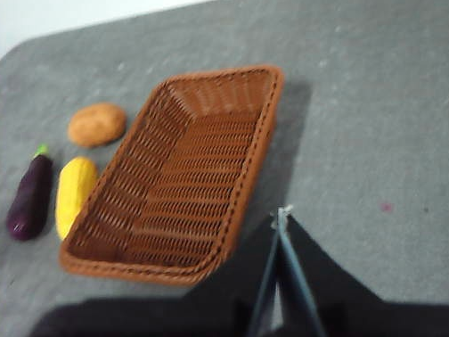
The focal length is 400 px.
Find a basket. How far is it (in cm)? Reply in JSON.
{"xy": [183, 172], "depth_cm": 50.7}
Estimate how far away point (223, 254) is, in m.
0.355
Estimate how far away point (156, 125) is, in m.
0.531
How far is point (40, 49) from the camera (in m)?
0.922
